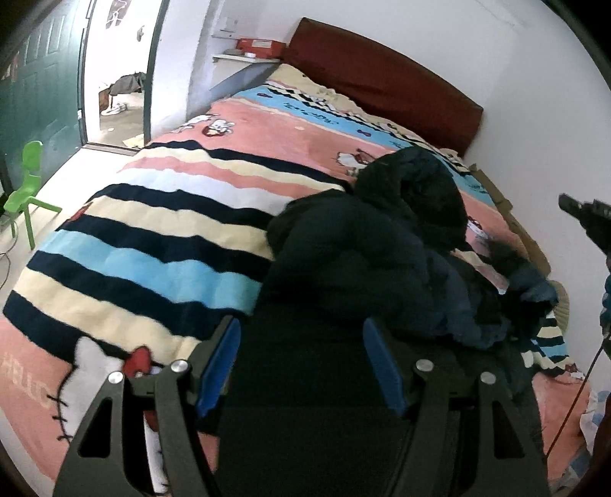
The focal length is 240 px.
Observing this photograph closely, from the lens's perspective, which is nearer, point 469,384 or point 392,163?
point 469,384

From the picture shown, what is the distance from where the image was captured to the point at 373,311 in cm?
23.7

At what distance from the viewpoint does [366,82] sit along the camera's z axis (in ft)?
3.884

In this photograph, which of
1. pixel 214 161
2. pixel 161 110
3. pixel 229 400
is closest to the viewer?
pixel 229 400

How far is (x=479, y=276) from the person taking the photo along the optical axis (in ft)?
1.405

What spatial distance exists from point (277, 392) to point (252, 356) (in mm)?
42

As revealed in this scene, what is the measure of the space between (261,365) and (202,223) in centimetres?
20.4

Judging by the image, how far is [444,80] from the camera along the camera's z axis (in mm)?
1066

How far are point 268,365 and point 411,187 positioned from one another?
0.523 m

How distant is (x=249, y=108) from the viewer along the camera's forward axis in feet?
2.424

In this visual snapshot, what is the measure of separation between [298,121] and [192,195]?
634 millimetres

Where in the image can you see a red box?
[260, 48]

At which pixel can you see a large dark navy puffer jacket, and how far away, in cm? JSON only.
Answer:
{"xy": [374, 245], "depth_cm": 26.4}

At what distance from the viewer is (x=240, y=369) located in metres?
0.191

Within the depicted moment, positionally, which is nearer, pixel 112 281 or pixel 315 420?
pixel 315 420

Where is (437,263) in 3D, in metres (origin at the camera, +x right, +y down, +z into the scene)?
(0.199, 0.009, 0.307)

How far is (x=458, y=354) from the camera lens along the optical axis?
0.254 metres

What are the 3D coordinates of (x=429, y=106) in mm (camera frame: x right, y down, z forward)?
(893, -1069, 1223)

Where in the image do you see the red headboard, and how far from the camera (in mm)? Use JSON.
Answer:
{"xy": [382, 80], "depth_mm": 1161}

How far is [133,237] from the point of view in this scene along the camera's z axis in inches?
10.05
